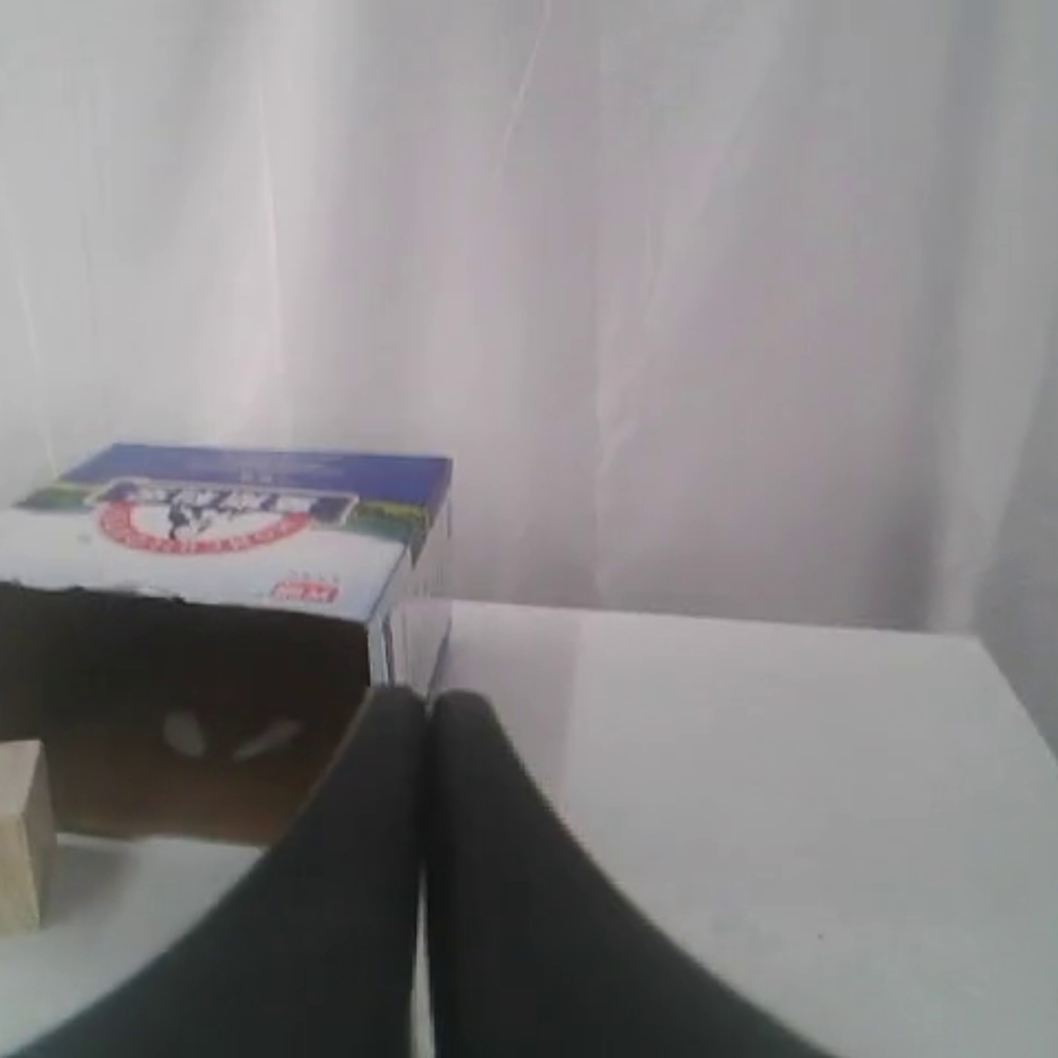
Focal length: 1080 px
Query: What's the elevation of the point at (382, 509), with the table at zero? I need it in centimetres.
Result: 13.5 centimetres
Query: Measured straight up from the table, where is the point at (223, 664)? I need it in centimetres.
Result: 9.3 centimetres
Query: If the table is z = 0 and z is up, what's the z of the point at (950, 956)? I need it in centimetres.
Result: 0.0 centimetres
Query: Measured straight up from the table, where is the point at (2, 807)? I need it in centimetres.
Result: 6.3 centimetres
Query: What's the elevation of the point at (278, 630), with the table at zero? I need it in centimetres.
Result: 12.2 centimetres
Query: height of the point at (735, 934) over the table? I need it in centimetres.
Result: 0.0 centimetres
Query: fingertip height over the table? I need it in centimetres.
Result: 29.5 centimetres
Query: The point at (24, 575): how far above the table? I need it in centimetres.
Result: 13.8 centimetres
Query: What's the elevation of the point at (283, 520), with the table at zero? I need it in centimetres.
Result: 13.5 centimetres
